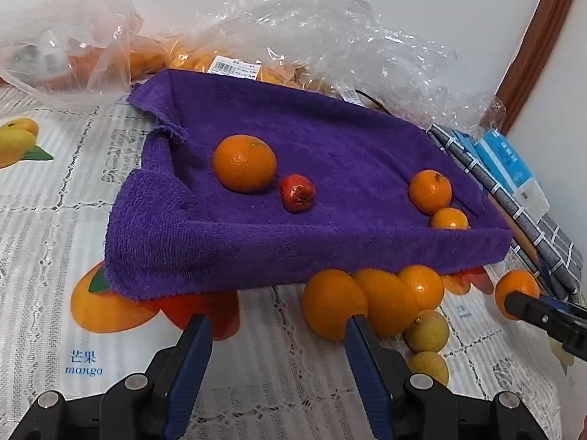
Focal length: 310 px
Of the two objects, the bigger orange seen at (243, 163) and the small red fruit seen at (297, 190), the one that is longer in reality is the bigger orange.
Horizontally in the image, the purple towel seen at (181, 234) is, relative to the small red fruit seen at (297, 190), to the left.
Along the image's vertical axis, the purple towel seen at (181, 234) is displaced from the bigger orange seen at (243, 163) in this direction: down.
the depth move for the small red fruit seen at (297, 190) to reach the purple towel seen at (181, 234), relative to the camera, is closer
